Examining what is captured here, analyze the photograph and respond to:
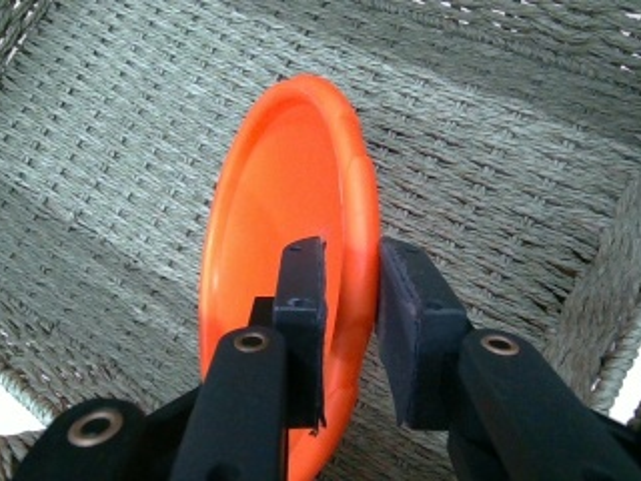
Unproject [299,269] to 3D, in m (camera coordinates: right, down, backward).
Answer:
(-0.004, 0.006, -0.088)

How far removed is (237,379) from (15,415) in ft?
0.858

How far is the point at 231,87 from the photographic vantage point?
0.257m

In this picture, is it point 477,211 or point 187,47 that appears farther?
point 187,47

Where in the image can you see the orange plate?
(283, 249)

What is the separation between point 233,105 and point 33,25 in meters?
0.166

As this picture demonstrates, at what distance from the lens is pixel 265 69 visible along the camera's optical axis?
0.255 metres

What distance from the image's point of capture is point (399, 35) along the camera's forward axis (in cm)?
24.1

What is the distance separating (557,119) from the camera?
0.215 m

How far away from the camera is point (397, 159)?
0.228m

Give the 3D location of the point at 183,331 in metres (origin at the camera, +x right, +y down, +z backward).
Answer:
(-0.073, 0.049, -0.230)

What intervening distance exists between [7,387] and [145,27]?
228mm

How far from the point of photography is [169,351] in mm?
230

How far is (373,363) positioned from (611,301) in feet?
0.334

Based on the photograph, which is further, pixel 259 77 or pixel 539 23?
pixel 259 77

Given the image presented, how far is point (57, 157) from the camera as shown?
0.271m

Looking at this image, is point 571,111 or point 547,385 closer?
point 547,385

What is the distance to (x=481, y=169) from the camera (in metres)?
0.218
